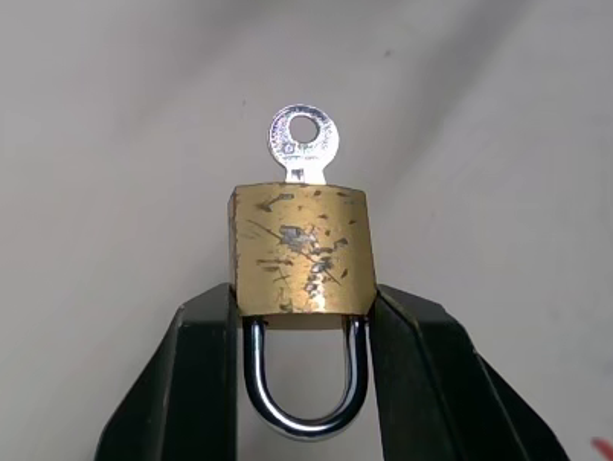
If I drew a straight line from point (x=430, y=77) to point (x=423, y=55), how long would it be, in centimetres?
1.1 centimetres
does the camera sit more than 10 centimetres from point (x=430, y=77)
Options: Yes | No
Yes
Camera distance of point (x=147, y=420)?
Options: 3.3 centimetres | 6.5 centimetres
6.5 centimetres
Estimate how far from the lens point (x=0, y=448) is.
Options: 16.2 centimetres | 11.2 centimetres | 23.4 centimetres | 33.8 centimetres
11.2 centimetres
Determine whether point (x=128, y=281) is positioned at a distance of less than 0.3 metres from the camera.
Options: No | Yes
Yes
